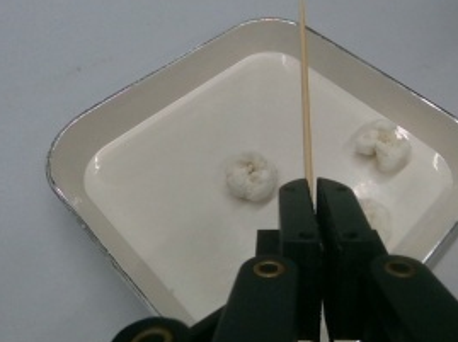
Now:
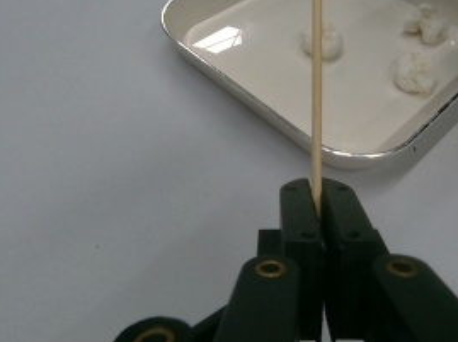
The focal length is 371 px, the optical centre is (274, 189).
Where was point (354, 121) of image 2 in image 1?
hidden
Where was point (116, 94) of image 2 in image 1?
out of view
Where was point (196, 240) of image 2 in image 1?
out of view
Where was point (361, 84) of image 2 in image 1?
hidden
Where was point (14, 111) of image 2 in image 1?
out of view
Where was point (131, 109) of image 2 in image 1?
[1, 289]
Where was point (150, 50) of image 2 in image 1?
[40, 188]
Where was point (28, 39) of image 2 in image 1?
out of view
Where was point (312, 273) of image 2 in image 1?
on the gripper
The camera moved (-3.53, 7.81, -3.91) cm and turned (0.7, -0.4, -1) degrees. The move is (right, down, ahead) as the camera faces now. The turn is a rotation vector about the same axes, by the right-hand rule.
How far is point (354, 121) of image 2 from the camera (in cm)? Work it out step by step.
In image 1: hidden, so can't triangulate
Estimated depth: about 17.9 cm
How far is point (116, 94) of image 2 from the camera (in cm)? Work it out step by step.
In image 1: out of view, so can't triangulate
Estimated depth: about 18.7 cm
